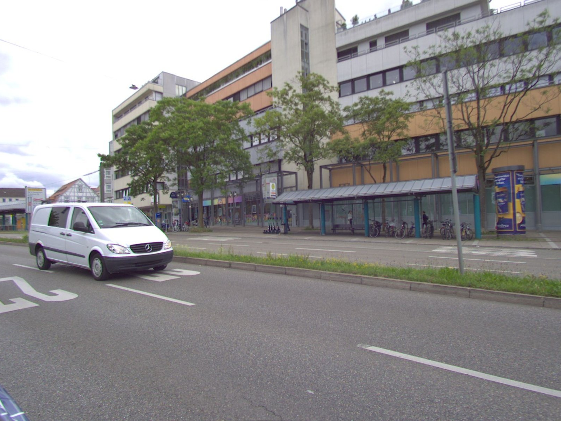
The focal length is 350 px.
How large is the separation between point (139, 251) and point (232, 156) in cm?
2383

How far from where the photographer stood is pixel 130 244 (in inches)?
350

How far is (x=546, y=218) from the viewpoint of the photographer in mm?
27096

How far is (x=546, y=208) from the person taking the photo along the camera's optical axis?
27122 mm

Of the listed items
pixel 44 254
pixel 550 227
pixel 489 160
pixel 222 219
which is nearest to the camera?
pixel 44 254

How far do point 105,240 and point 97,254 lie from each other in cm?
38

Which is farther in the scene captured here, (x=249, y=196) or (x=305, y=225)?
(x=249, y=196)

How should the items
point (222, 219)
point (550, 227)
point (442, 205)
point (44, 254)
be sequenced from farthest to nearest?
1. point (222, 219)
2. point (442, 205)
3. point (550, 227)
4. point (44, 254)

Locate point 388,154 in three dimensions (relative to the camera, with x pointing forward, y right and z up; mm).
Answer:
(23878, 7234, 3687)

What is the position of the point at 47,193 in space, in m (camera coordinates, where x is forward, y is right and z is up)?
(42.37, -29.03, 2.02)

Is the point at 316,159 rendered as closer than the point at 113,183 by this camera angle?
Yes

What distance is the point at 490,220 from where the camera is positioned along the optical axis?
28923 millimetres

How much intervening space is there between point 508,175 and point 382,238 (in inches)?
308

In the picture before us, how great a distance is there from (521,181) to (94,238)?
22.1m

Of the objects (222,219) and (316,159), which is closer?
(316,159)

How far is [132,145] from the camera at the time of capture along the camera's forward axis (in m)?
34.3

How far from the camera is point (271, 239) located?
25248mm

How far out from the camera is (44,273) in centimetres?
931

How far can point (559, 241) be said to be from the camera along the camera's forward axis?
746 inches

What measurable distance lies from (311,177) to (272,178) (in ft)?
20.8

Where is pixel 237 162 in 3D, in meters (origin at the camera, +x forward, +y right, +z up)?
(32.65, -4.05, 4.39)

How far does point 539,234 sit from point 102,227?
2579cm

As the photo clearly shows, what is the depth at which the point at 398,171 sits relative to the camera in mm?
32590
